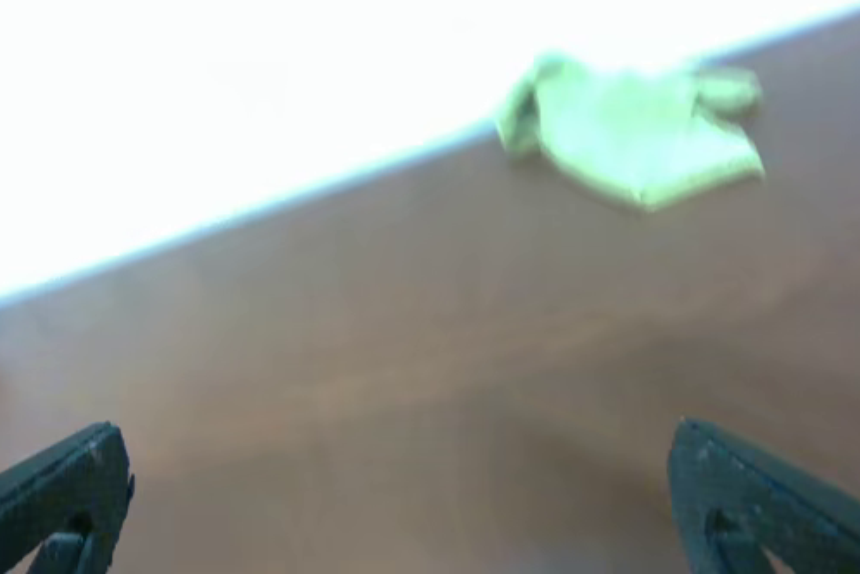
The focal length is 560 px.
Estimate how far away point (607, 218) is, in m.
0.439
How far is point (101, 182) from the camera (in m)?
0.652
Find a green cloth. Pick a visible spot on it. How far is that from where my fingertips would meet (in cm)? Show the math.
Where the fingertips would meet: at (389, 466), depth ≈ 9.5 cm
Green cloth: at (631, 130), depth ≈ 49.8 cm
Forward = object depth - fingertip depth = 49.8 - 9.5 = 40.3 cm
Right of the fingertips ≈ 21.5 cm
Down from the fingertips ≈ -15.1 cm
Straight-line distance = sqrt(forward^2 + right^2 + down^2) = sqrt(40.3^2 + 21.5^2 + (-15.1)^2) = 48.1 cm
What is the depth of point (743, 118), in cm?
48.6
